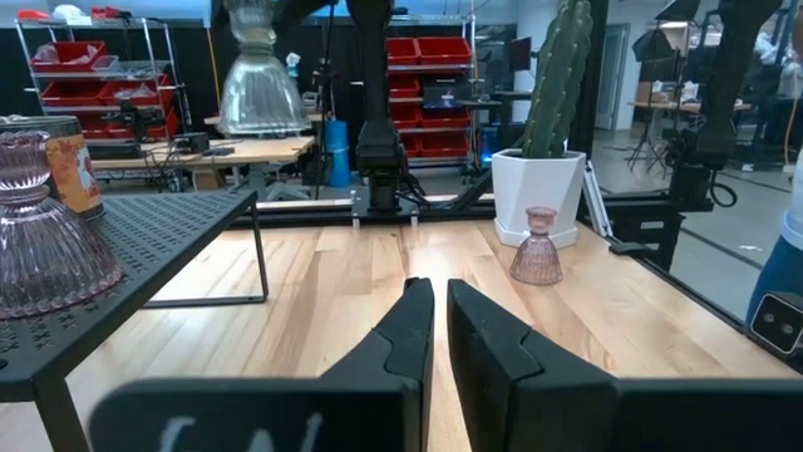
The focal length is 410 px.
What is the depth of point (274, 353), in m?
0.401
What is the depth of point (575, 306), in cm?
47.1
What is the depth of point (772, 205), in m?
3.166
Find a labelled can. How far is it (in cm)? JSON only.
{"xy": [70, 182], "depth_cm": 35.4}
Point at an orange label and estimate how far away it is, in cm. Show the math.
Location: (68, 155)
Endpoints: (62, 137), (83, 211)
Apparent size = √((83 − 62)² + (211 − 137)²) = 77 px
Real size ≈ 6.6 cm
Distance = focal length × real size ÷ apparent size = 410 × 6.6 ÷ 77 = 35.1 cm
